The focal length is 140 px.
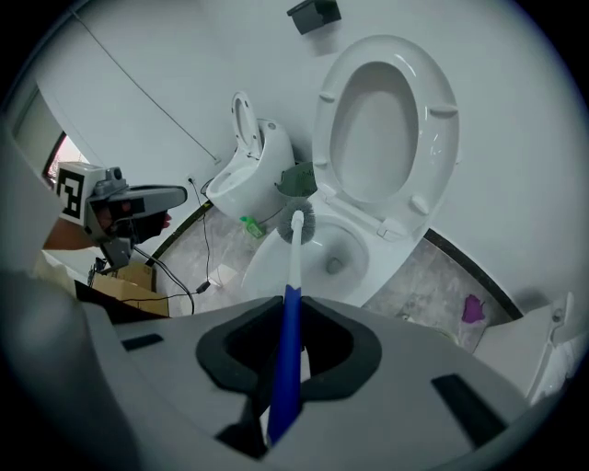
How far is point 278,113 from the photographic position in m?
0.897

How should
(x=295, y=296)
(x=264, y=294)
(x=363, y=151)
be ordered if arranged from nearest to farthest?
(x=295, y=296), (x=363, y=151), (x=264, y=294)

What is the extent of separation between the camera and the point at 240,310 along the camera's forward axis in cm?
7.7

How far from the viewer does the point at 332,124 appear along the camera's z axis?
289 millimetres

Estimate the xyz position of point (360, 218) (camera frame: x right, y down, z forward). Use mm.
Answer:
(190, -37, 379)

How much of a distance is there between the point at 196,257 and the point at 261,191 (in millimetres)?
889

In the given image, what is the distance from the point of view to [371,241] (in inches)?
14.52

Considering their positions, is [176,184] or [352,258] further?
[176,184]

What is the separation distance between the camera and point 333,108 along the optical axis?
263 mm

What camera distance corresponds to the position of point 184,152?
1.022 m

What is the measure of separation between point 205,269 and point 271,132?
1.108 m

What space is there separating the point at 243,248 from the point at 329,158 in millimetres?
877

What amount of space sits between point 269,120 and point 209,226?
3.657 ft

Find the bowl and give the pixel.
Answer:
(346, 244)

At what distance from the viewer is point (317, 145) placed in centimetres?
37.3

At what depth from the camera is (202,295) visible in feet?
2.898

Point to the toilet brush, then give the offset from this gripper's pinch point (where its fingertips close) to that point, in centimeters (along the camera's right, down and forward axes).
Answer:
[293,268], offset (0.6, -1.6, 2.8)

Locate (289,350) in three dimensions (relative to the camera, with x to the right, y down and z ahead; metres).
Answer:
(-0.003, 0.081, 0.077)

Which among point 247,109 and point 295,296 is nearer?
point 295,296
